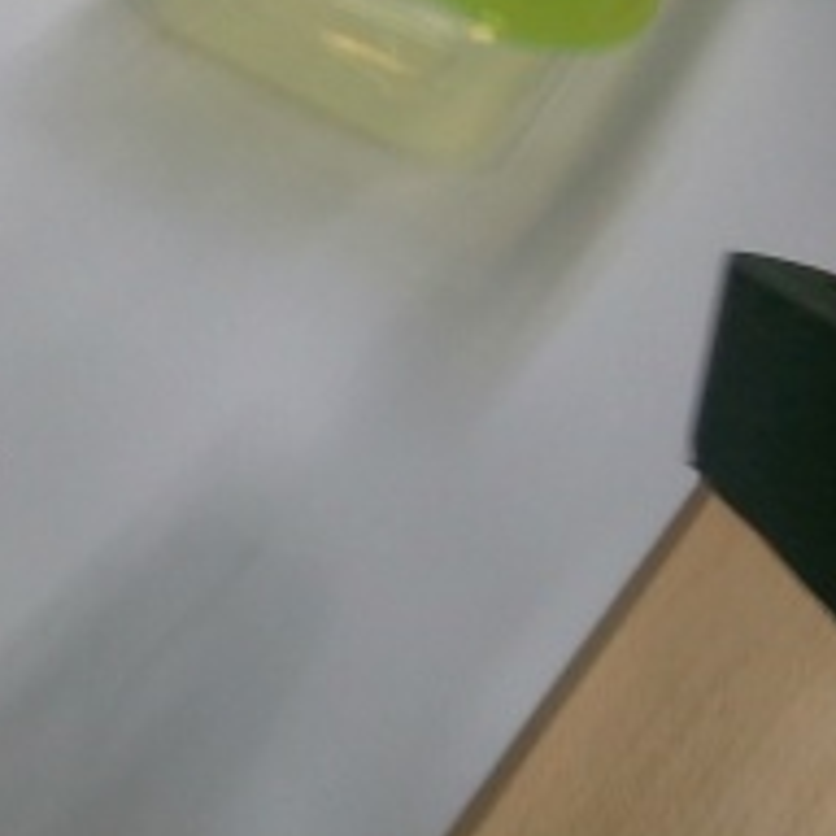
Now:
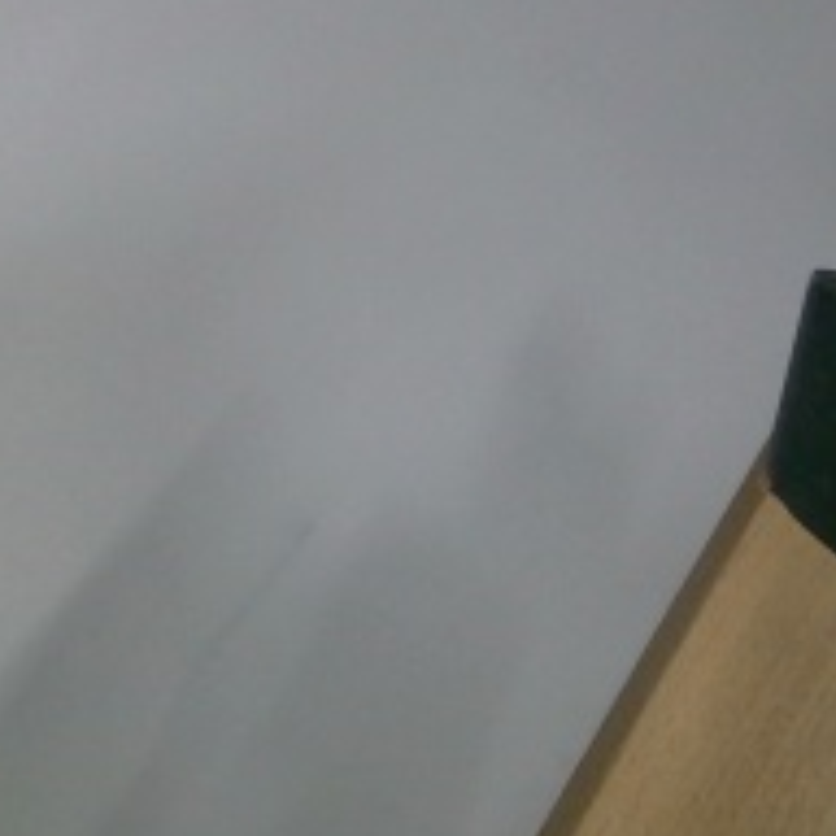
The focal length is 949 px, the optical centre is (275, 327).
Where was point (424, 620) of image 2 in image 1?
[352, 648]
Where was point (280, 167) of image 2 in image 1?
[263, 201]
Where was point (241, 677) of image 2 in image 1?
[180, 684]
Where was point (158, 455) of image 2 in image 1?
[122, 466]
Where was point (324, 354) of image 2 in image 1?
[286, 388]
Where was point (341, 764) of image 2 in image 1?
[264, 773]
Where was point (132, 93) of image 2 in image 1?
[129, 109]
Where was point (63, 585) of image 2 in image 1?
[19, 581]
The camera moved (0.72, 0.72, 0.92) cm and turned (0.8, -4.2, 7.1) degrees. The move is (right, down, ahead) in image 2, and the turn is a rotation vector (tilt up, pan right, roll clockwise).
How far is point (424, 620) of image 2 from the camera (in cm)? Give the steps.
Match in image 1: (352, 648)
Lens distortion: small
Corrected for the turn = (352, 648) rotated by (-0.8, 4.2, -7.1) degrees = (464, 650)
Disparity in x = 464 - 424 = 40 px
Pixels from centre = 464 - 275 = 189 px
Depth = (focal length × move right - pixels from centre × move ahead) / disparity = (949 × 0.72 - 189 × 0.92) / 40 = (683.28 - 173.88) / 40 = 509.4 / 40 = 12.7 cm
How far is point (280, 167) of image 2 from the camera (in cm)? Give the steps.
Match in image 1: (263, 201)
Lens distortion: small
Corrected for the turn = (263, 201) rotated by (-0.8, 4.2, -7.1) degrees = (318, 212)
Disparity in y = 212 - 167 = 45 px
Pixels from centre = 212 - 327 = -115 px
Depth = (focal length × move down - pixels from centre × move ahead) / disparity = (949 × 0.72 - (-115) × 0.92) / 45 = (683.28 - (-105.8)) / 45 = 789.08 / 45 = 17.5 cm
